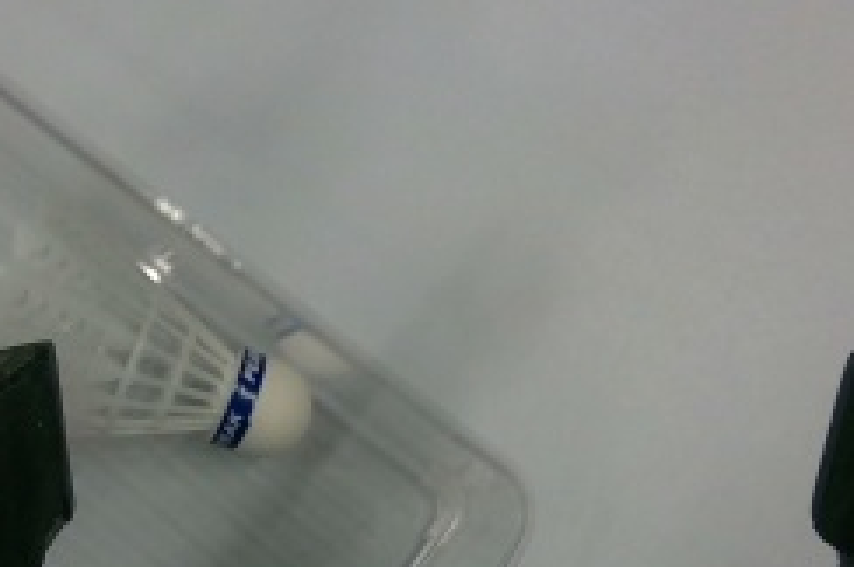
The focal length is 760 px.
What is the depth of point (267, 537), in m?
0.205
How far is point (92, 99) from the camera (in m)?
0.228
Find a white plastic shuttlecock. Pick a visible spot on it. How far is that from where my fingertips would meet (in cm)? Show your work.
Where the fingertips would meet: at (435, 397), depth: about 11.4 cm
White plastic shuttlecock: at (155, 379), depth: about 21.1 cm
Ahead = object depth - fingertip depth = 21.1 - 11.4 = 9.7 cm
Right of the fingertips: about -6.9 cm
Down from the fingertips: about 0.2 cm
Straight-line distance = sqrt(ahead^2 + right^2 + down^2) = sqrt(9.7^2 + (-6.9)^2 + 0.2^2) = 11.9 cm
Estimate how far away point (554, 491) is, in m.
0.213
